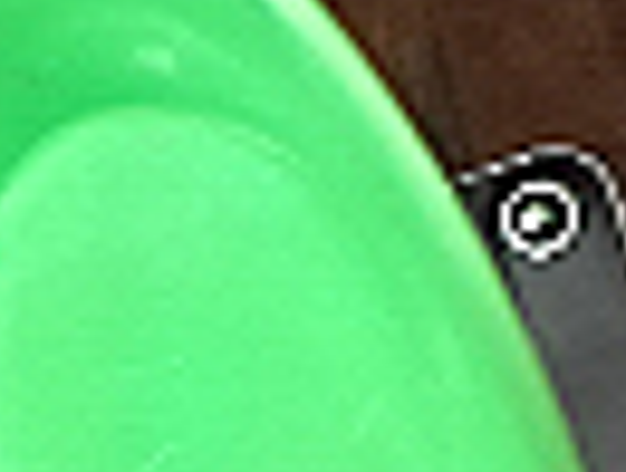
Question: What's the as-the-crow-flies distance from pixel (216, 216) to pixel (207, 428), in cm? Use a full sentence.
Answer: A straight line from pixel (216, 216) to pixel (207, 428) would be 4.1 cm long.

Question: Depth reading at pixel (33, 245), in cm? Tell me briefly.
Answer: The image puts pixel (33, 245) at a depth of 18.1 cm.

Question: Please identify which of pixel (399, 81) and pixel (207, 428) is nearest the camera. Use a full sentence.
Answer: In the depth comparison of pixel (399, 81) and pixel (207, 428), the closer one is pixel (207, 428).

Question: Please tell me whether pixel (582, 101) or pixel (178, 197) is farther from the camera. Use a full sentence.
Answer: Of pixel (582, 101) and pixel (178, 197), the camera is farther from pixel (582, 101).

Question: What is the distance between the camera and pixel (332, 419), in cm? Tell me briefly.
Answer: From the lens, pixel (332, 419) is about 15.9 cm away.

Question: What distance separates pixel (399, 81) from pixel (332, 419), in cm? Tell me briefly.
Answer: The 3D distance between pixel (399, 81) and pixel (332, 419) comes to 89.6 cm.

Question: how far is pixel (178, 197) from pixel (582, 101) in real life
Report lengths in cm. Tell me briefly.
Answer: The straight-line distance between pixel (582, 101) and pixel (178, 197) is 80.7 cm.

